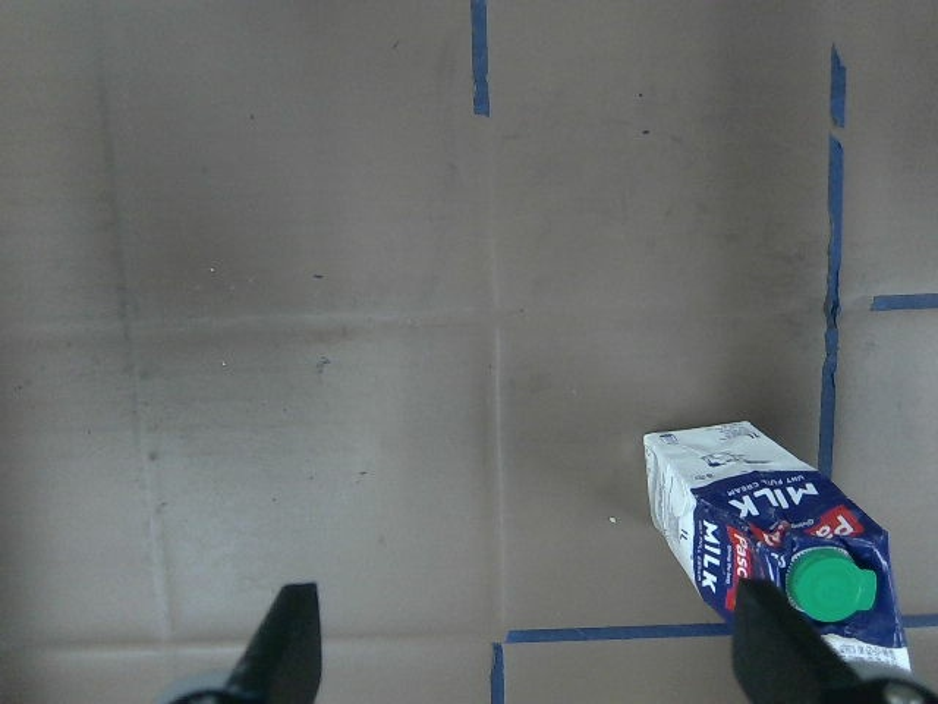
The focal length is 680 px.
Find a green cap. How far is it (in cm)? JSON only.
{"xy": [825, 585], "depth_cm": 29.5}
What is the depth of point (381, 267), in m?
0.46
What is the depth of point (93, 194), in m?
0.45
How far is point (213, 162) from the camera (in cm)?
44.9
